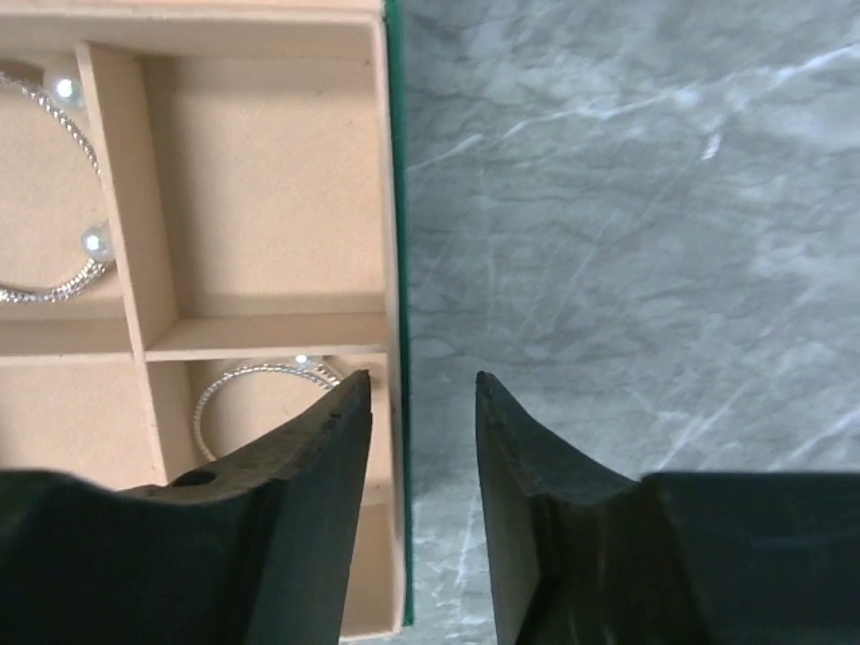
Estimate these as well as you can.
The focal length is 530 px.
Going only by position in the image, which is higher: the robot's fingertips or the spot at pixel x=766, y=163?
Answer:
the spot at pixel x=766, y=163
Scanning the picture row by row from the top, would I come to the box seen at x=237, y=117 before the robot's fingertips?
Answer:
yes
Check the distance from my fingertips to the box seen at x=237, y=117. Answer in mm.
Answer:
97 millimeters
